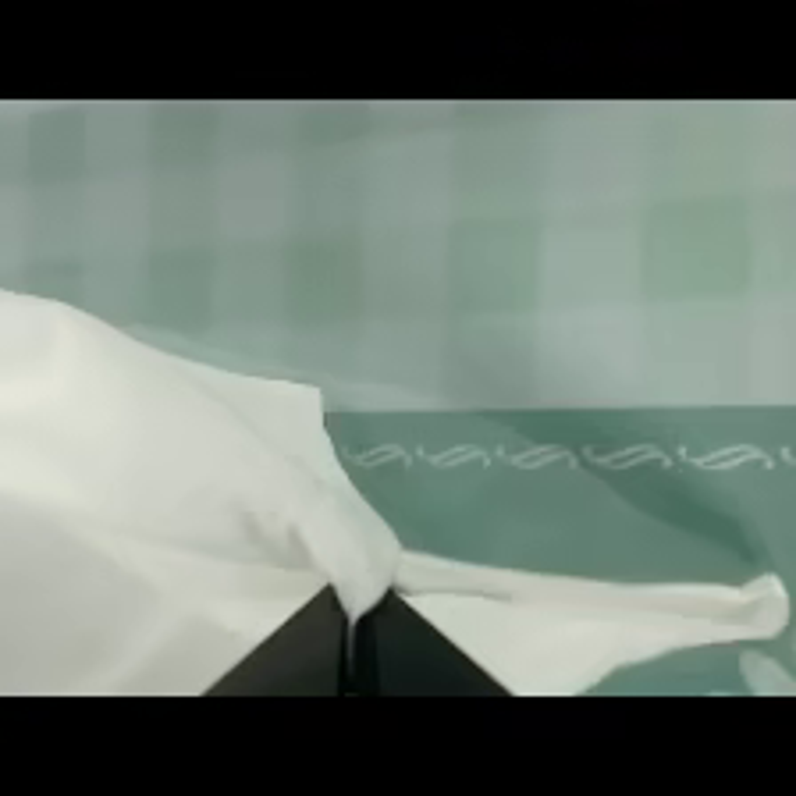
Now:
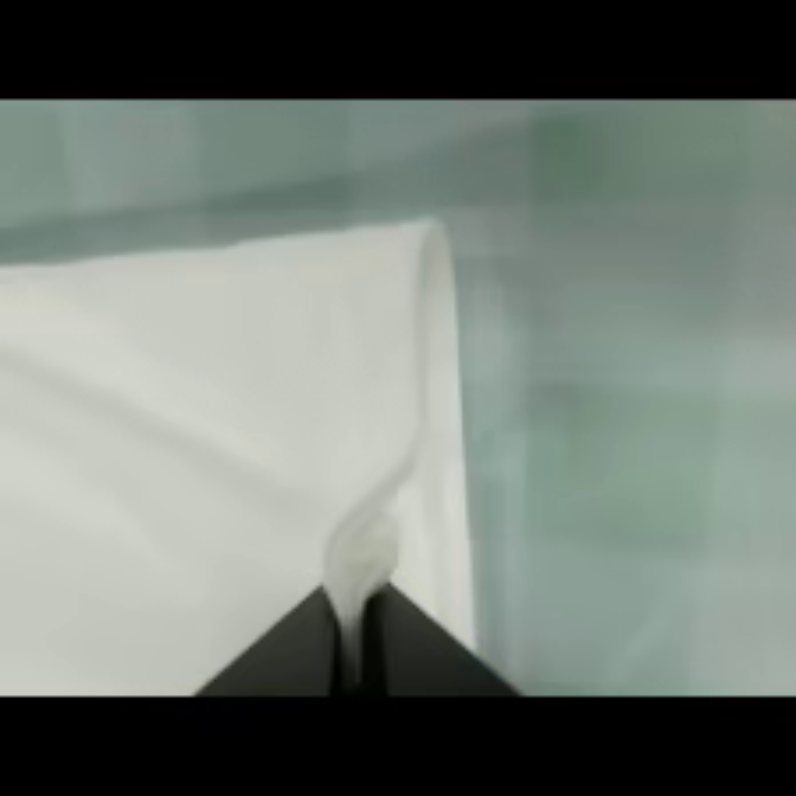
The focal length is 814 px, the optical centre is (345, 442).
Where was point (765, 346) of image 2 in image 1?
out of view
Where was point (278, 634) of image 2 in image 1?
on the gripper
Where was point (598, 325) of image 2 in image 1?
out of view
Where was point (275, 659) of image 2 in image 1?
on the gripper
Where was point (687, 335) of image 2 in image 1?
out of view
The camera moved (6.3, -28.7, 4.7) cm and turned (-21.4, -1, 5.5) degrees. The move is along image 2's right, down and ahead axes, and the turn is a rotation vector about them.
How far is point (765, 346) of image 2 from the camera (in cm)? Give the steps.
Match in image 1: out of view, so can't triangulate
Depth ≈ 17.2 cm
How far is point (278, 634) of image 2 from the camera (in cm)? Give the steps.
Match in image 1: it moves with the camera, so can't triangulate
Depth ≈ 15.8 cm
